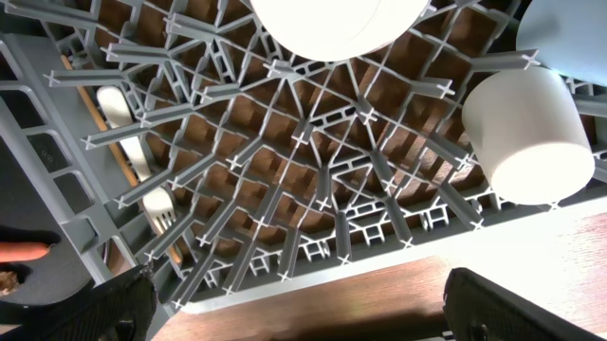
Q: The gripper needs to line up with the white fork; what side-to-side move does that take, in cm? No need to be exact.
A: left by 15
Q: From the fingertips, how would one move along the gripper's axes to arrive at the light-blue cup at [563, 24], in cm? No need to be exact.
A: right by 18, up by 8, forward by 16
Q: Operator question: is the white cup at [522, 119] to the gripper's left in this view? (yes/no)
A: No
